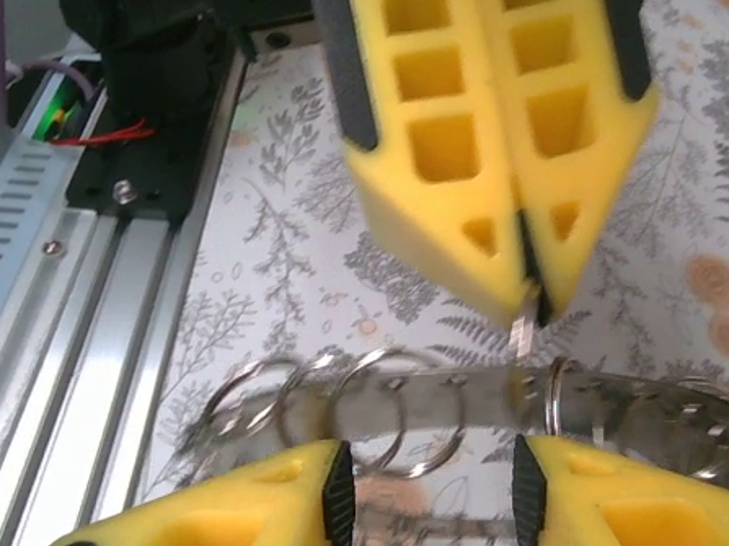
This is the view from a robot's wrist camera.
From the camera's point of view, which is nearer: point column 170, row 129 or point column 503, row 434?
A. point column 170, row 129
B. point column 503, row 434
B
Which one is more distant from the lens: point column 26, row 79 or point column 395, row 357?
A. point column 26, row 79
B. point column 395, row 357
A
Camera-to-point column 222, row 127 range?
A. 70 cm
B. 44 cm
B
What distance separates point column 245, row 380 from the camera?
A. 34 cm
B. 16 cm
A
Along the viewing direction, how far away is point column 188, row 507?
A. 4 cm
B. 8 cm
B
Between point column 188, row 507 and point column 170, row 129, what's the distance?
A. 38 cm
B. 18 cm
A
